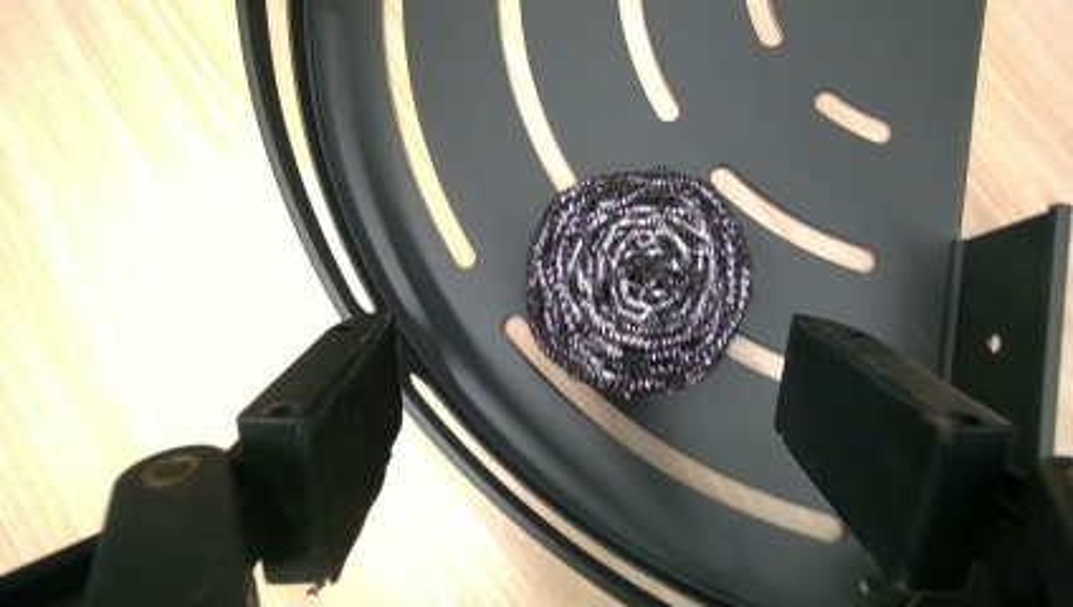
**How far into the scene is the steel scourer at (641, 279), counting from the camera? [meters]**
Somewhere near 0.134 meters.

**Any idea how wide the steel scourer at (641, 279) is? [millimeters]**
I'd say 55 millimeters.

